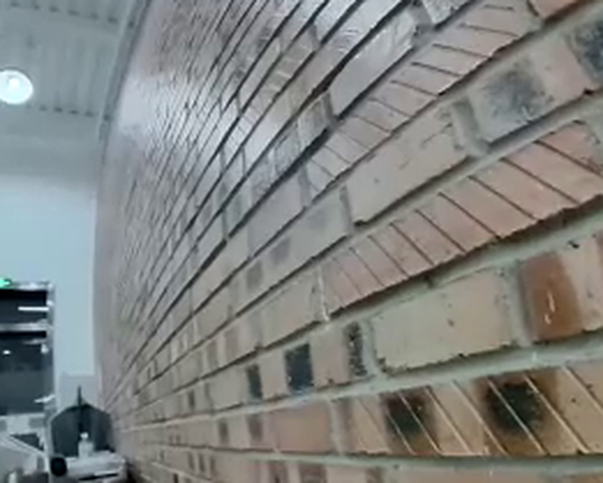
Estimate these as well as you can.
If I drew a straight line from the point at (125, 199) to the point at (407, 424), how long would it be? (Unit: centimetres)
About 177.9 centimeters apart.
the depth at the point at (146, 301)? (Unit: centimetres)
The depth is 101.2 centimeters.
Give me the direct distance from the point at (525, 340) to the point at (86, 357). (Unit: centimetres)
That's roughly 506.5 centimeters.
